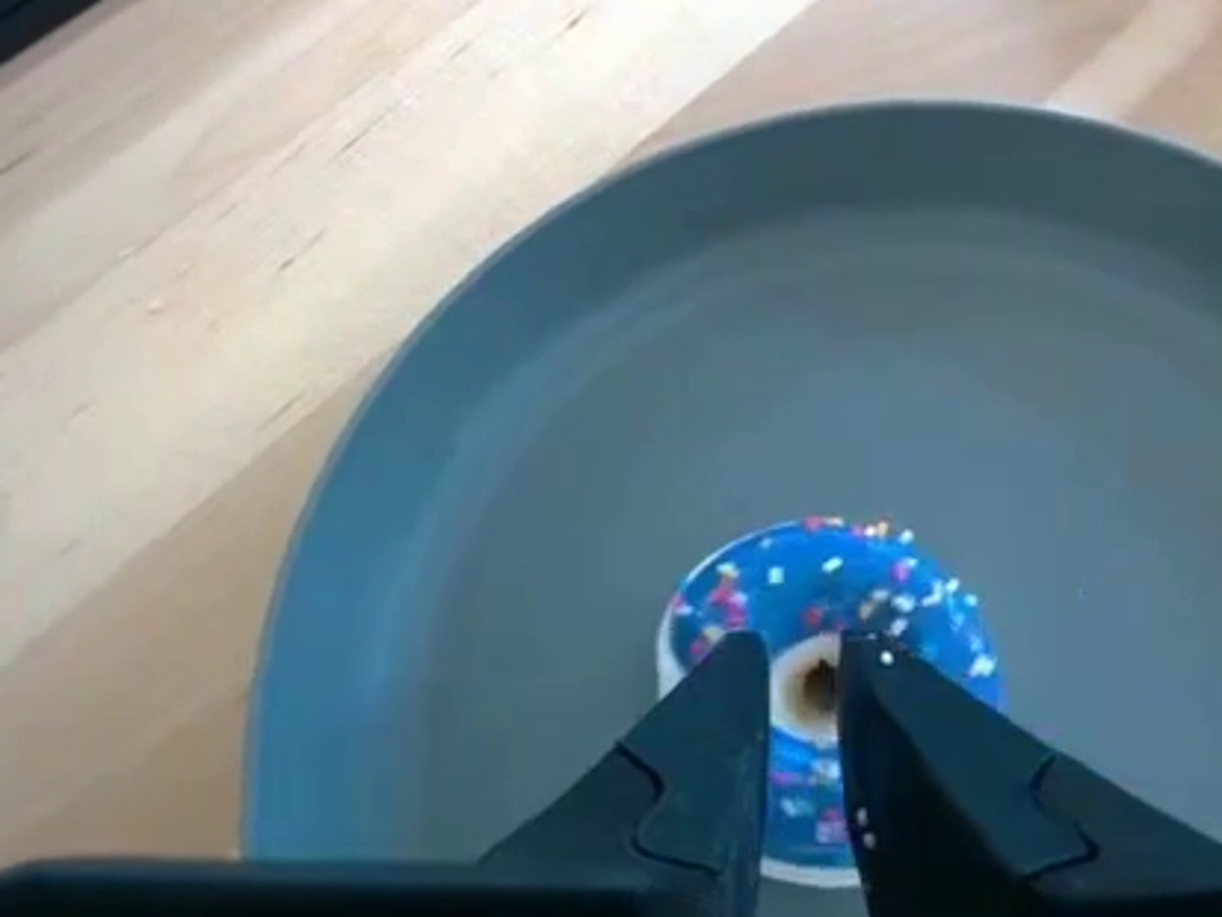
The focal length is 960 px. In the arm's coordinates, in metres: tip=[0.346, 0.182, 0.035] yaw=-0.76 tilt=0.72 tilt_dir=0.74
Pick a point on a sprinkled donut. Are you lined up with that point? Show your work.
Sprinkled donut: at (826, 575)
Spot straight below the gripper: (741, 724)
Offset right in the picture: about 0.010 m
Offset up in the picture: about 0.016 m
Picture right, in the arm's axes = (cos(yaw), sin(yaw)) = (cos(-0.76), sin(-0.76)) = (0.725, -0.689)
Picture up, in the arm's axes = (-sin(yaw), cos(yaw)) = (0.689, 0.725)
Move = offset right * picture right + offset up * picture up = 0.010 * (0.725, -0.689) + 0.016 * (0.689, 0.725) = (0.018, 0.005) m
Goal = tip + move = (0.346, 0.182) + (0.018, 0.005) = (0.364, 0.187) m
Length of the move = sqrt(0.018^2 + 0.005^2) = 0.019 m
Lined up (within 0.02 m)? 0.019 < 0.02, so yes
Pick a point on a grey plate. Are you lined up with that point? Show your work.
Grey plate: at (977, 323)
Spot straight below the gripper: (741, 724)
Offset right in the picture: about 0.042 m
Offset up in the picture: about 0.066 m
Picture right, in the arm's axes = (cos(yaw), sin(yaw)) = (cos(-0.76), sin(-0.76)) = (0.725, -0.689)
Picture up, in the arm's axes = (-sin(yaw), cos(yaw)) = (0.689, 0.725)
Move = offset right * picture right + offset up * picture up = 0.042 * (0.725, -0.689) + 0.066 * (0.689, 0.725) = (0.076, 0.019) m
Goal = tip + move = (0.346, 0.182) + (0.076, 0.019) = (0.422, 0.201) m
Length of the move = sqrt(0.076^2 + 0.019^2) = 0.078 m
Lined up (within 0.02 m)? 0.078 >= 0.02, so no
